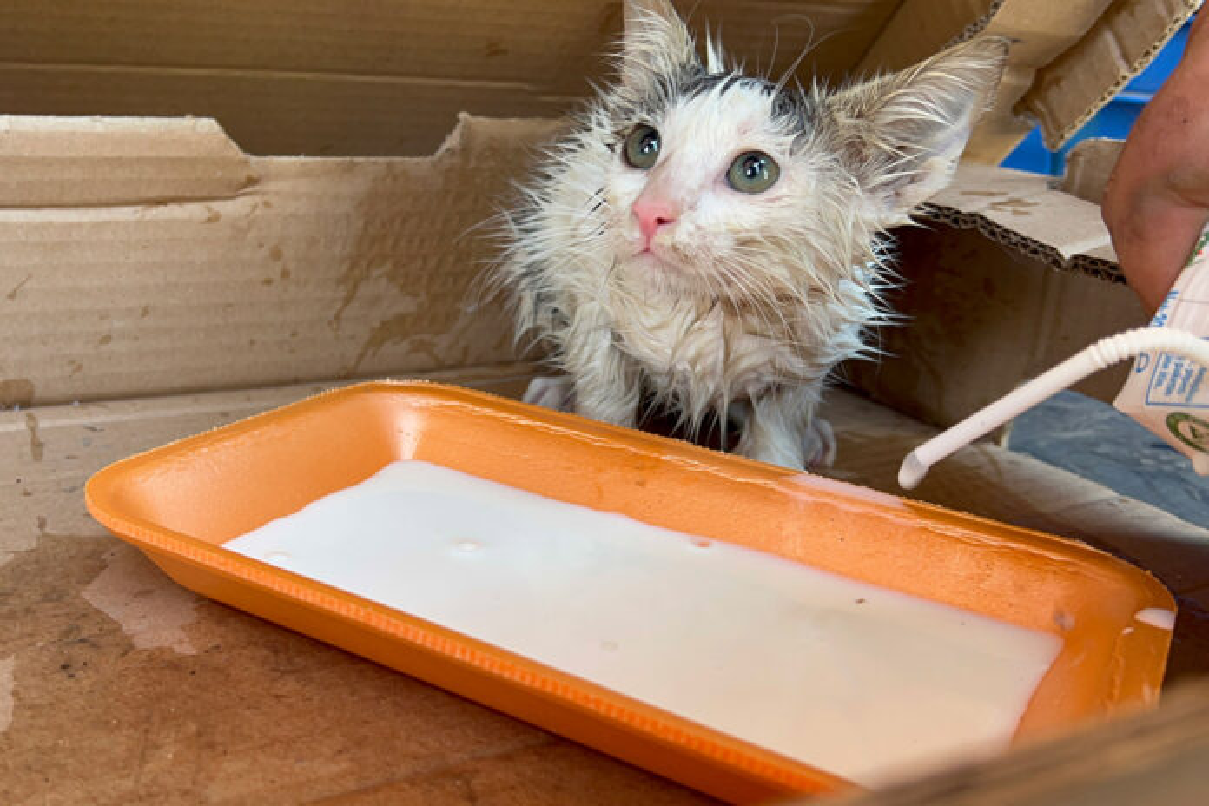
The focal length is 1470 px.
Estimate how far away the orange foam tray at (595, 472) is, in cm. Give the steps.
Opposite edges: (109, 465), (1116, 711)
Real size ≈ 25.9 cm
Size in the image = √((1116 - 109)² + (711 - 465)²) = 1037 px
Distance from the camera = focal length × real size / size in the image = 1470 × 25.9 / 1037 = 36.7 cm
